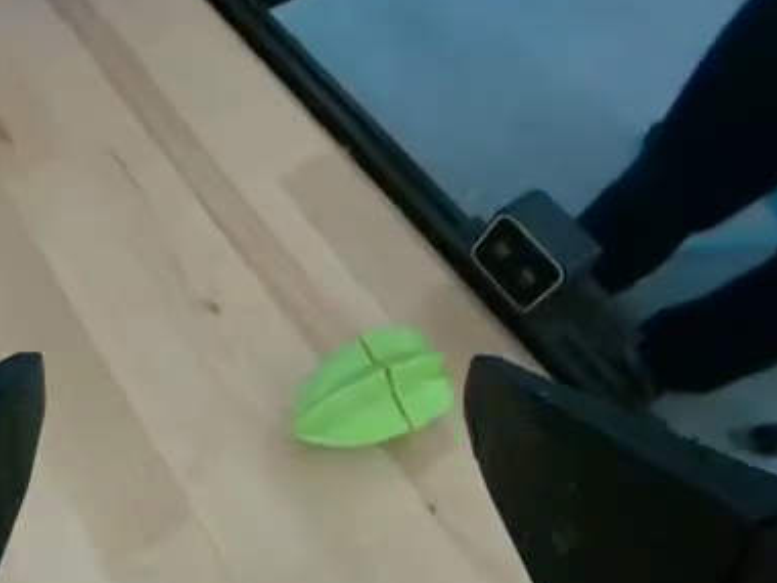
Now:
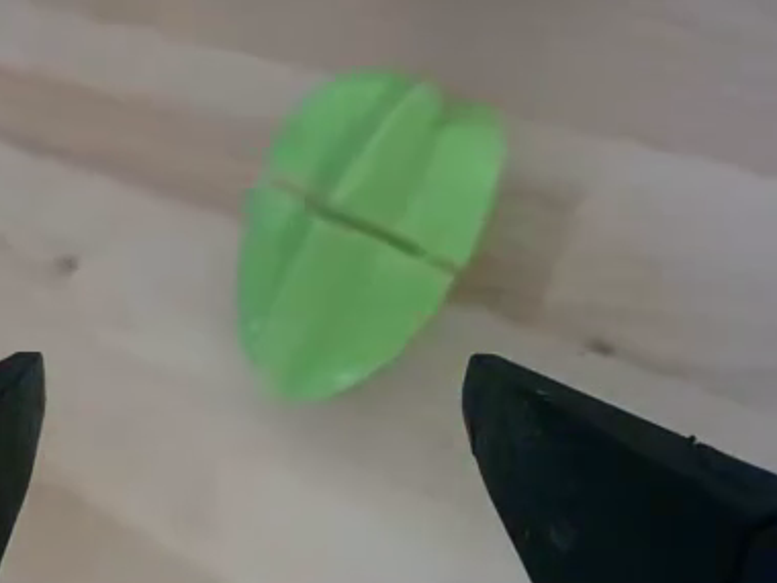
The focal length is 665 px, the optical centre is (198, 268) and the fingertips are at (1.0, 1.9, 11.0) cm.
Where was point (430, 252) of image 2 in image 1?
[406, 413]
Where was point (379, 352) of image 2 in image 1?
[355, 440]
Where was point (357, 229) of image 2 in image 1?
[389, 384]
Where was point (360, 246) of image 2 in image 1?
[385, 392]
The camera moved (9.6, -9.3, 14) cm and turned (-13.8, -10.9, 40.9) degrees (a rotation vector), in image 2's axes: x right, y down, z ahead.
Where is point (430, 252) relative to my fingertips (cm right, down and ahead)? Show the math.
In image 1: (406, 413)
Lens distortion: small
Corrected for the turn = (406, 413) rotated by (13.8, 10.9, -40.9) degrees = (539, 36)
Disparity in y = 36 - 252 = -216 px
Pixels from centre = 36 - 268 = -232 px
Depth = (focal length * move down - pixels from centre * move ahead) / disparity = (665 * (-9.3) - (-232) * 14) / (-216) = (-6184.5 - (-3248)) / (-216) = -2936.5 / (-216) = 13.6 cm
Right of the camera = (x - centre x) * depth / focal length = (430 - 198) * 13.6 / 665 = 4.7 cm
Down from the camera = (y - centre y) * depth / focal length = (252 - 268) * 13.6 / 665 = -0.3 cm
Offset = (right, down, depth) - fingertips = (4.7, -0.3, 13.6) - (1.0, 1.9, 11.0) = (3.7, -2.2, 2.6) cm
If I closed now, would that point be between the fingertips? no
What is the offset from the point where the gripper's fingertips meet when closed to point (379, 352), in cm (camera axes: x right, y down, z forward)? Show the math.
In image 1: (355, 440)
Lens distortion: small
Corrected for the turn = (355, 440) rotated by (13.8, 10.9, -40.9) degrees = (509, 97)
Disparity in y = 97 - 352 = -255 px
Pixels from centre = 97 - 268 = -171 px
Depth = (focal length * move down - pixels from centre * move ahead) / disparity = (665 * (-9.3) - (-171) * 14) / (-255) = (-6184.5 - (-2394)) / (-255) = -3790.5 / (-255) = 14.9 cm
Right of the camera = (x - centre x) * depth / focal length = (379 - 198) * 14.9 / 665 = 4.1 cm
Down from the camera = (y - centre y) * depth / focal length = (352 - 268) * 14.9 / 665 = 1.9 cm
Offset = (right, down, depth) - fingertips = (4.1, 1.9, 14.9) - (1.0, 1.9, 11.0) = (3.1, 0.0, 3.9) cm
If I closed now, would that point be between the fingertips? no
